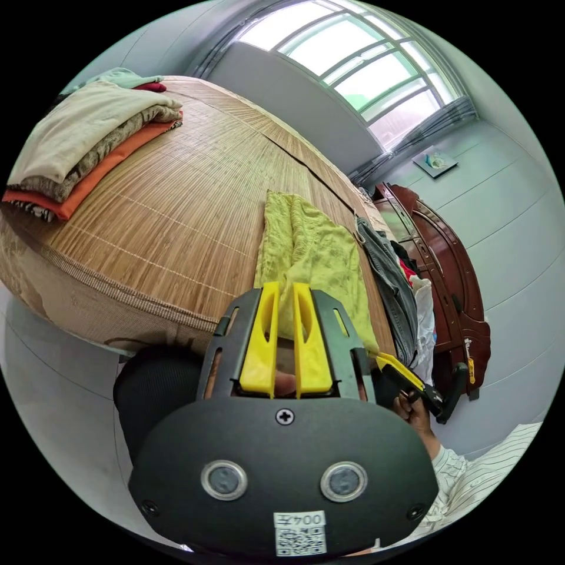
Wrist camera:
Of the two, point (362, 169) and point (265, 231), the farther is point (362, 169).
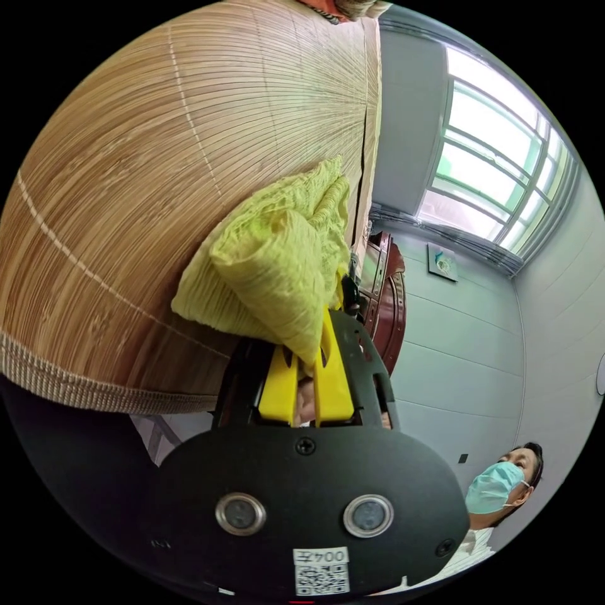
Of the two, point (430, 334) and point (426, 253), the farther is point (426, 253).
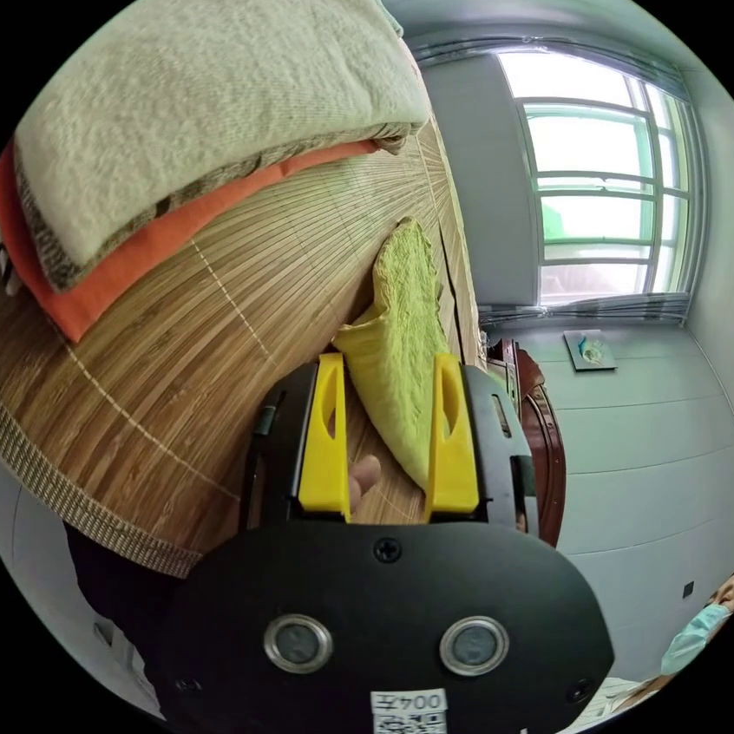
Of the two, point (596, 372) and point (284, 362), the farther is point (596, 372).
